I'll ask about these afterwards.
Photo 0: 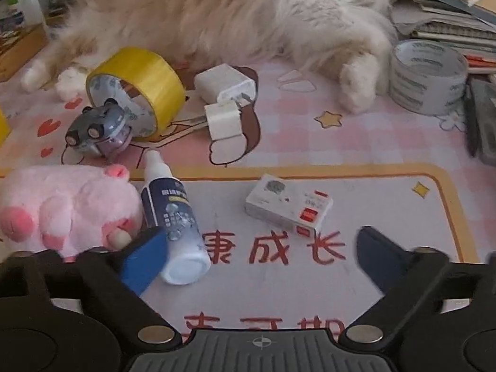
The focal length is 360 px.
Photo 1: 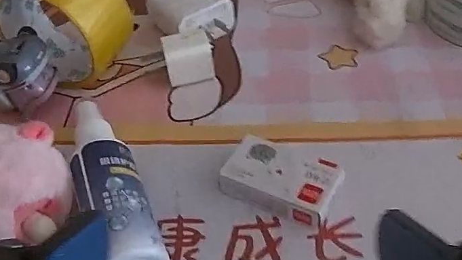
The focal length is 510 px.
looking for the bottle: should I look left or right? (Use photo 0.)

left

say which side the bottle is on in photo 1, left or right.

left

